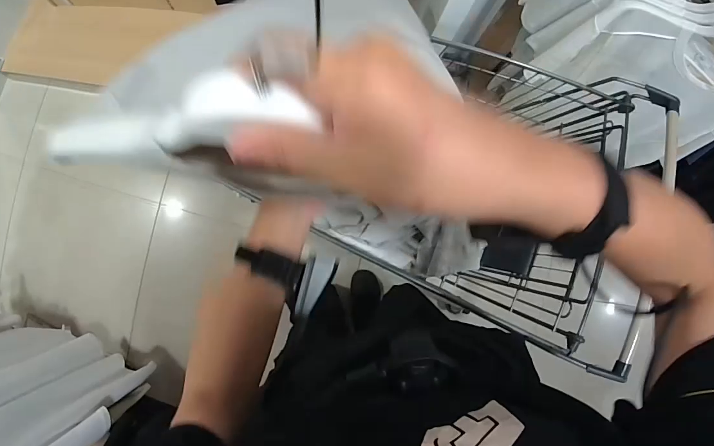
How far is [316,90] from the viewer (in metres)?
0.146

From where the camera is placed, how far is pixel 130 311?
55.28 inches

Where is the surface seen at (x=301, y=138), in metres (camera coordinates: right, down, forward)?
(-0.022, -0.034, 0.157)

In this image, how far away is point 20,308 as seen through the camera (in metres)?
1.359

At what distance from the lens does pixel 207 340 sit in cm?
36.0

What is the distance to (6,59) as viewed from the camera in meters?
1.289

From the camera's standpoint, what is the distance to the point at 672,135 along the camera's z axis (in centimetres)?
56.1

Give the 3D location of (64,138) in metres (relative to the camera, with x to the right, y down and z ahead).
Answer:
(-1.373, -0.377, 1.466)

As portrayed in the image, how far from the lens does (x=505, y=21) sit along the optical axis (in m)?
1.112

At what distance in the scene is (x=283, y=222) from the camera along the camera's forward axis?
0.411 m

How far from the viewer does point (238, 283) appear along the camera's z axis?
387 mm
